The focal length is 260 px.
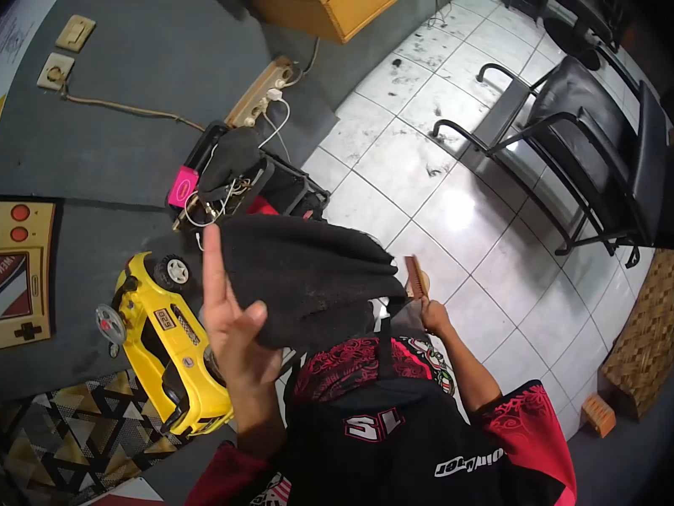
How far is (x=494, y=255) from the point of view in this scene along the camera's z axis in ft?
3.525

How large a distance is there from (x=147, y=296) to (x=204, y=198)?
1.234 ft

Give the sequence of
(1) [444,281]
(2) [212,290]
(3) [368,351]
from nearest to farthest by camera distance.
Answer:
(2) [212,290] < (3) [368,351] < (1) [444,281]

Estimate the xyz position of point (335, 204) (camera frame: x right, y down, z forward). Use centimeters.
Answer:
(-0.4, -24.2, 128.4)

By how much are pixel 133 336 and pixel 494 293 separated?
1.611 metres

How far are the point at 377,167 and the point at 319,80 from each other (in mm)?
514

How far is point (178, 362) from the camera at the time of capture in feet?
1.922

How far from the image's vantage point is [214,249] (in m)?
0.195

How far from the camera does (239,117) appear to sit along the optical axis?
748 millimetres

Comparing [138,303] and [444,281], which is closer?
[138,303]

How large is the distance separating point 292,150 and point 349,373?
104.5cm

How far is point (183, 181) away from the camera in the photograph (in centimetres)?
71.5

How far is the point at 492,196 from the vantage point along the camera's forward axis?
3.516 feet

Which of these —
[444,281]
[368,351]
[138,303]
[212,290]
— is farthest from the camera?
[444,281]

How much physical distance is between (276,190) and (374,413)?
0.910 m

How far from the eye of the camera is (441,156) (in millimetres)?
1137

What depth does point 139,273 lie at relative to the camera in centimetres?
69.9

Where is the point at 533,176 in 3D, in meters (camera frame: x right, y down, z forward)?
(1.003, -0.386, 0.986)

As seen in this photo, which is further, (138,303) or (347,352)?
(138,303)

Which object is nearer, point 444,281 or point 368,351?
point 368,351

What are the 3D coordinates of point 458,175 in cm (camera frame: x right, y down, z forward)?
(59.7, -37.9, 112.8)

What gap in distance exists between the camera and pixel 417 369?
1.272 feet

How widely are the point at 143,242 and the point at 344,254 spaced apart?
2.915ft
